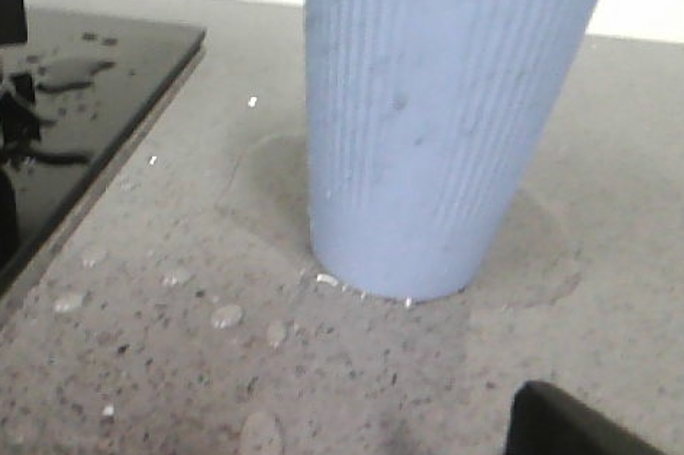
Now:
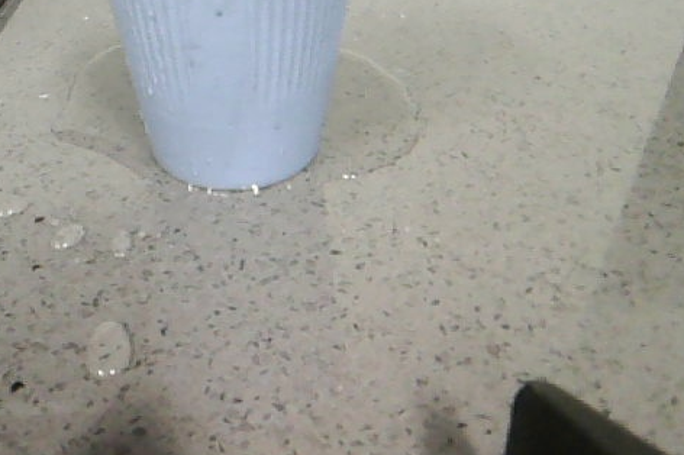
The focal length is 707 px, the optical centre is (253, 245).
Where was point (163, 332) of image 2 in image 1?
[313, 434]
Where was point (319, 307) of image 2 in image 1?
[473, 442]
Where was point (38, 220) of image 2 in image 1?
[199, 294]
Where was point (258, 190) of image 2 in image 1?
[412, 304]
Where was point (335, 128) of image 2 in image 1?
[492, 253]
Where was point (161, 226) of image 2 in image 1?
[315, 323]
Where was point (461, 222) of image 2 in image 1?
[624, 379]
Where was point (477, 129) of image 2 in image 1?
[642, 282]
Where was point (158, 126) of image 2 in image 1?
[327, 225]
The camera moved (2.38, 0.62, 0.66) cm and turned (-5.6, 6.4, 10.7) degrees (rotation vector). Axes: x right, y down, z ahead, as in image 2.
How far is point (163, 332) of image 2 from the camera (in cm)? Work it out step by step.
Match in image 1: (313, 434)
Lens distortion: small
With the camera's turn undone = (313, 434) rotated by (5.6, -6.4, -10.7) degrees = (261, 354)
Parallax in x = 261 - 163 = 98 px
Pixels from centre = 261 - 253 = 8 px
Depth = (focal length · move right - pixels from centre · move ahead) / parallax = (707 · 2.38 - 8 · 0.66) / 98 = (1682.66 - 5.28) / 98 = 1677.38 / 98 = 17.1 cm
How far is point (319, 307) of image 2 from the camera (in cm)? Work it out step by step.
Match in image 1: (473, 442)
Lens distortion: small
With the camera's turn undone = (473, 442) rotated by (5.6, -6.4, -10.7) degrees = (411, 330)
Parallax in x = 411 - 319 = 92 px
Pixels from centre = 411 - 253 = 158 px
Depth = (focal length · move right - pixels from centre · move ahead) / parallax = (707 · 2.38 - 158 · 0.66) / 92 = (1682.66 - 104.28) / 92 = 1578.38 / 92 = 17.2 cm
